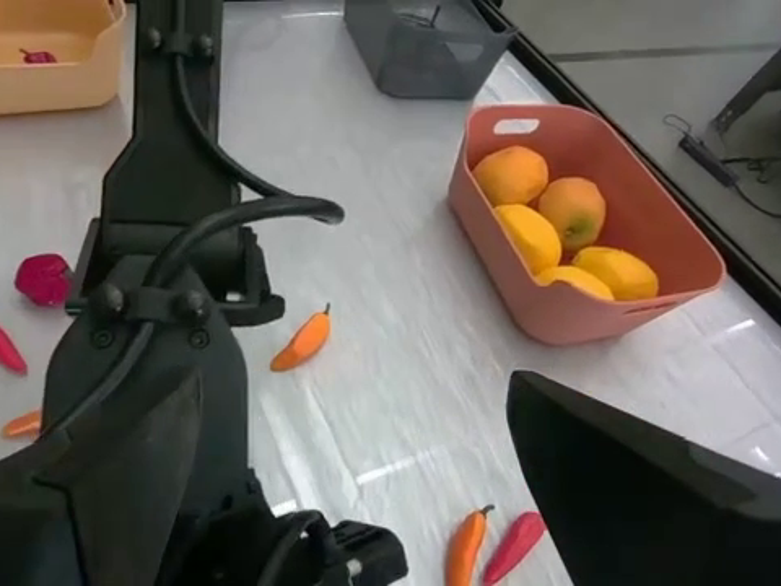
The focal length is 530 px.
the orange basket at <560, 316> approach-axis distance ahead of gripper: 25 cm
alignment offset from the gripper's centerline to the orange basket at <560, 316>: Right by 16 cm; down by 9 cm
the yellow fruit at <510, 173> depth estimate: 44 cm
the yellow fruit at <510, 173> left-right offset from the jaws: Right by 15 cm
